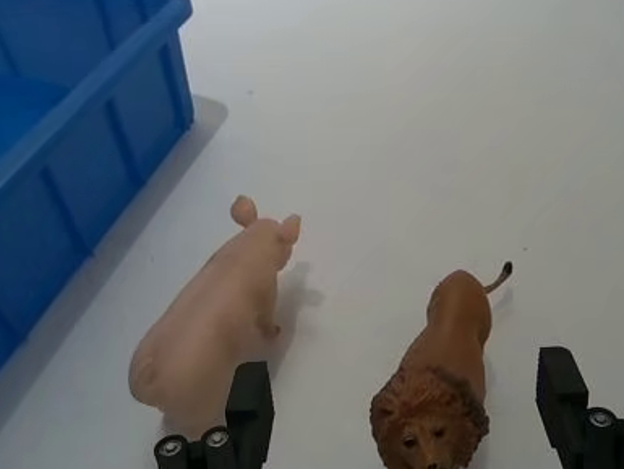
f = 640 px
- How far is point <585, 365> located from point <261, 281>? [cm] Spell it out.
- thirteen centimetres
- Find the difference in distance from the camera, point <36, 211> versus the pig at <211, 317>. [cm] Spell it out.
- four centimetres
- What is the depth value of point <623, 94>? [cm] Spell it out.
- thirty-six centimetres
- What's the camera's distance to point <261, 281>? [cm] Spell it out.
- twenty-four centimetres
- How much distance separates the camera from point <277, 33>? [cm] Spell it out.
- forty-two centimetres
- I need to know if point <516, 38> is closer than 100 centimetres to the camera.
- yes
